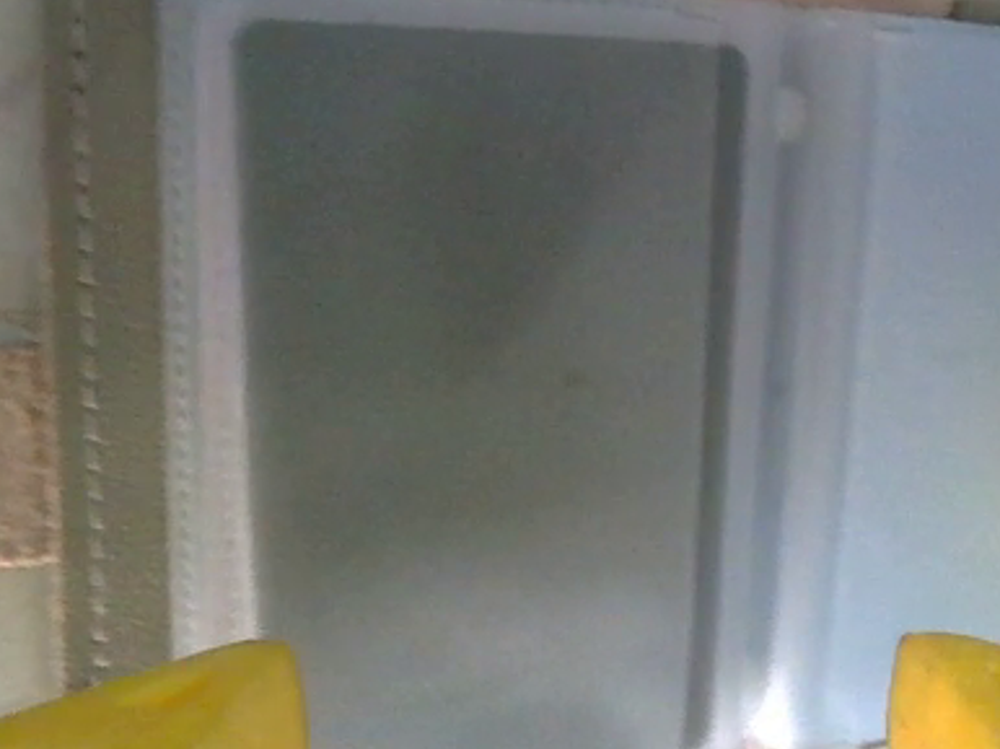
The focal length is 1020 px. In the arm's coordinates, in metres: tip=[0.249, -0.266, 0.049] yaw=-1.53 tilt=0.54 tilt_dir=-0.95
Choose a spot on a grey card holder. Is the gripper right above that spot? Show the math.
Grey card holder: at (568, 348)
Going straight down, the gripper lands at: (491, 582)
Offset right in the picture ~ 0.009 m
Offset up in the picture ~ 0.027 m
Picture right, in the arm's axes = (cos(yaw), sin(yaw)) = (cos(-1.53), sin(-1.53)) = (0.041, -0.999)
Picture up, in the arm's axes = (-sin(yaw), cos(yaw)) = (0.999, 0.041)
Move = offset right * picture right + offset up * picture up = 0.009 * (0.041, -0.999) + 0.027 * (0.999, 0.041) = (0.027, -0.008) m
Target = tip + move = (0.249, -0.266) + (0.027, -0.008) = (0.276, -0.274) m
Length of the move = sqrt(0.027**2 + (-0.008)**2) = 0.028 m
Lined up (within 0.02 m)? 0.028 >= 0.02, so no
